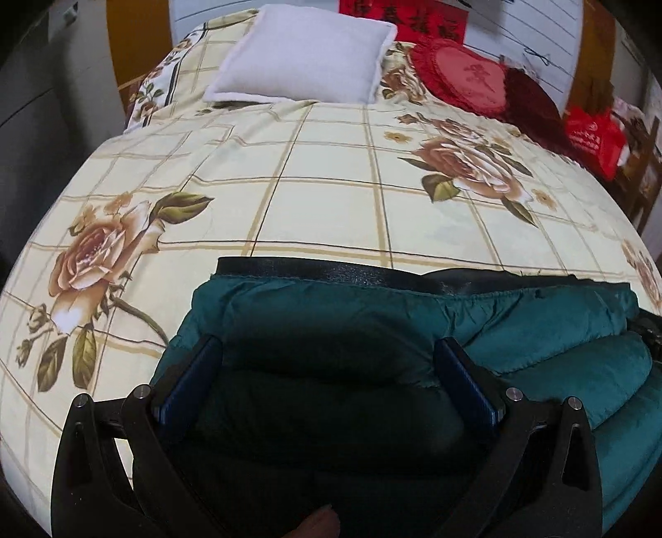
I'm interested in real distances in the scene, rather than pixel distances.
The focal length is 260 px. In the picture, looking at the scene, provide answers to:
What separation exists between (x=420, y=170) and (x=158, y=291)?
0.296 meters

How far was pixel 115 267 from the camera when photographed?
7.00 inches

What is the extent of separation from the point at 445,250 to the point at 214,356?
185 millimetres

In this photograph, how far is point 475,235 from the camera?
209 mm

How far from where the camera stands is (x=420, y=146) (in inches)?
12.56

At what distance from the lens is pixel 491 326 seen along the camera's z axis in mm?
127

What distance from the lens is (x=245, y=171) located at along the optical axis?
0.261 meters

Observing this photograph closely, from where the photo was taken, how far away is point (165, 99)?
473 mm

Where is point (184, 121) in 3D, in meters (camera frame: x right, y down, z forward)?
(-0.294, -0.306, 0.397)

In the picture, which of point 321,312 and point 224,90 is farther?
point 224,90

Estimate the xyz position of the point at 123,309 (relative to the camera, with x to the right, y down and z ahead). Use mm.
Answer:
(-160, 30, 152)

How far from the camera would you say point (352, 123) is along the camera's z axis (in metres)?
0.361

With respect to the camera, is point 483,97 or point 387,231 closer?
point 387,231

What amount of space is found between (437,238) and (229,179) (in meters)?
0.219

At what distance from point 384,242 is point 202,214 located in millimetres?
167

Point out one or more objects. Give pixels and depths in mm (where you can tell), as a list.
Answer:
- bed (331, 166): 270 mm
- bedspread (323, 207): 223 mm
- folded teal jacket (538, 327)

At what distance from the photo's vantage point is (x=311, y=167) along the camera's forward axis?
10.54 inches

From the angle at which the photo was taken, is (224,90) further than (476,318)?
Yes
